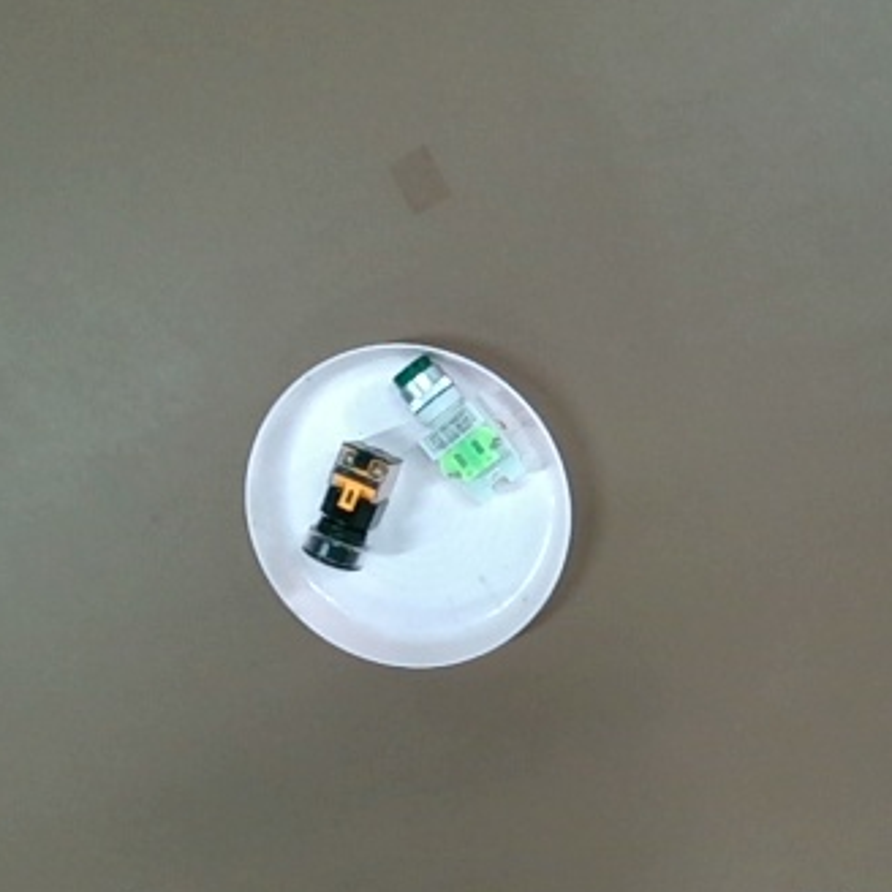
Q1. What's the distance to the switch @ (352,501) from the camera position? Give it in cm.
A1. 56.8 centimeters.

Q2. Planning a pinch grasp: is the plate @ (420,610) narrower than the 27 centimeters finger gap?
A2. yes

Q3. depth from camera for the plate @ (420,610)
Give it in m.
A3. It's roughly 0.618 meters from the lens.

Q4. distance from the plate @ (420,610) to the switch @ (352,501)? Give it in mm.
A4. That's roughly 85 millimeters.

